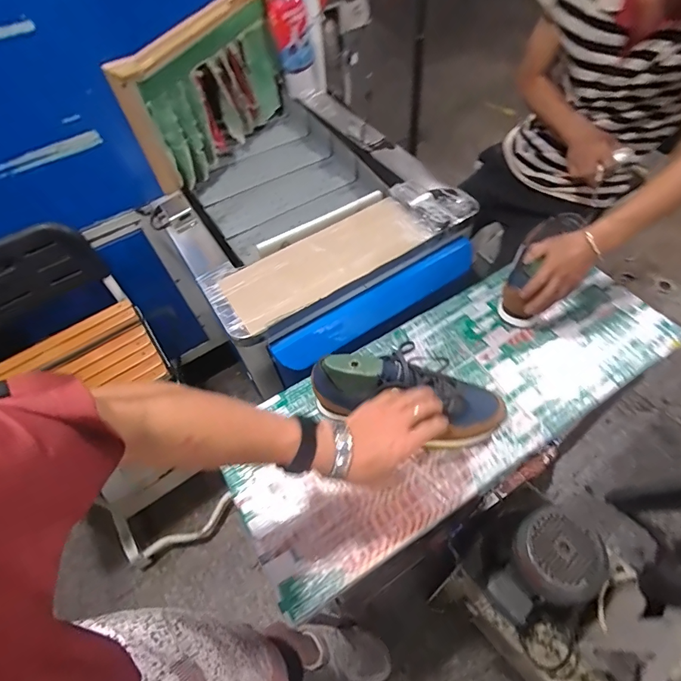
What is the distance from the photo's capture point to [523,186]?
103.6 centimetres

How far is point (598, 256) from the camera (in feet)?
2.270

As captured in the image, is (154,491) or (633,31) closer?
(633,31)

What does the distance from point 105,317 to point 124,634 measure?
2.439ft

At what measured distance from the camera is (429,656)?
1.099 meters

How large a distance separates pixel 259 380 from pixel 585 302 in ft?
2.282

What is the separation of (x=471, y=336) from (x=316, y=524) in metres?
0.438

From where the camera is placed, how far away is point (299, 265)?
0.834m

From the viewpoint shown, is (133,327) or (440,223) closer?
(440,223)

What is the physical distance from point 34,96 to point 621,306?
1272mm

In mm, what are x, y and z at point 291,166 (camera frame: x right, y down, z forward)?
(-134, -480, 1130)

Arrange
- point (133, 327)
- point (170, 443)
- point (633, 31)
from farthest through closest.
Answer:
point (133, 327) → point (633, 31) → point (170, 443)

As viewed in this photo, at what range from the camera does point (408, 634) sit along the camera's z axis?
113.3 centimetres

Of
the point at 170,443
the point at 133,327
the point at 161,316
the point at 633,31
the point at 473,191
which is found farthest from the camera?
the point at 161,316

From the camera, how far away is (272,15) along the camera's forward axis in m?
1.076

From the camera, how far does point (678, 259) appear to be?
1.770 metres

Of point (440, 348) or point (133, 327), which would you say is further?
point (133, 327)

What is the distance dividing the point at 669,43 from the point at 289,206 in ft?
2.638

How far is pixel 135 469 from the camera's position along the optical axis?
1.186m

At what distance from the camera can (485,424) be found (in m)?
0.653

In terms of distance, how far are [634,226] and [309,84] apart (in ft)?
3.391

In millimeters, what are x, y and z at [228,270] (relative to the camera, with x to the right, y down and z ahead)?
(-229, -145, 857)

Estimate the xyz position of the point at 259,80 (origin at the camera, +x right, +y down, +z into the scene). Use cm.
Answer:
(-22.9, -73.6, 115.6)
